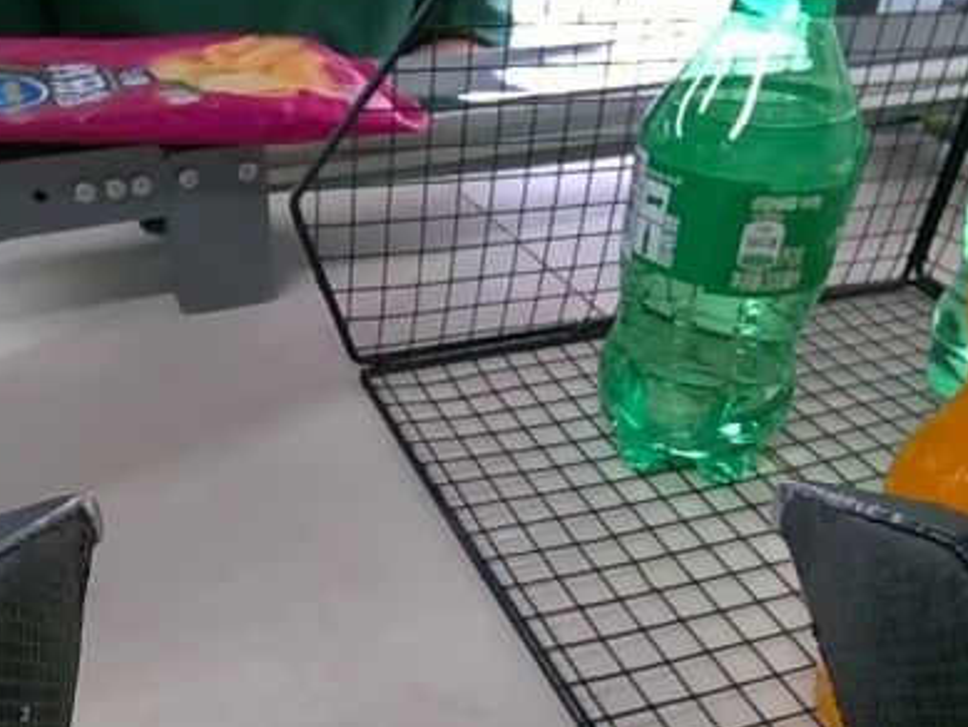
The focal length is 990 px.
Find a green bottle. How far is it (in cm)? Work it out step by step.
Pixel: (752, 140)
Edge pixels: (635, 166), (843, 218)
Apparent size = √((843 - 635)² + (218 - 166)²) = 214 px
Actual size ≈ 6.1 cm
Distance = focal length · actual size / apparent size = 990 · 6.1 / 214 = 28.2 cm
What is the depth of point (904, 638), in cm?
8.1
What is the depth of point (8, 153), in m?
0.375
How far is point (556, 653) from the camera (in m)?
0.262
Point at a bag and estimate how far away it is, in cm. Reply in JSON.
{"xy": [190, 90], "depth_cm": 39.4}
